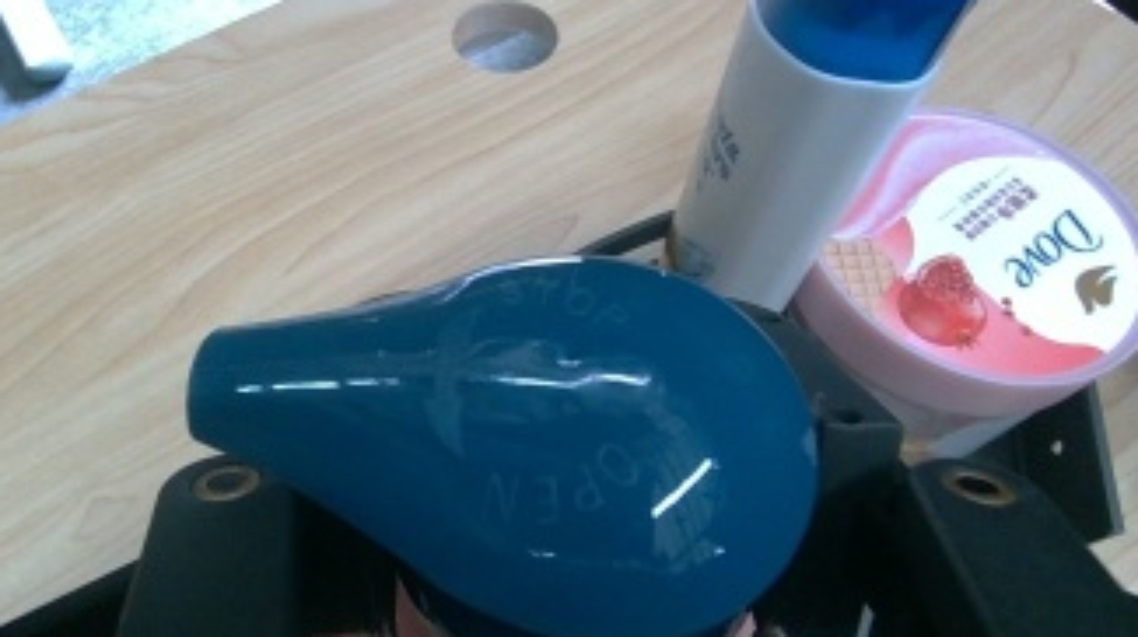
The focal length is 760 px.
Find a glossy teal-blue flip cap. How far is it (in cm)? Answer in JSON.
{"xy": [540, 414], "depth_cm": 7.0}
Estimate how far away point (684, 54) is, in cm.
35.2
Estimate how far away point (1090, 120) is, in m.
0.331
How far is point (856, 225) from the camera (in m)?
0.213
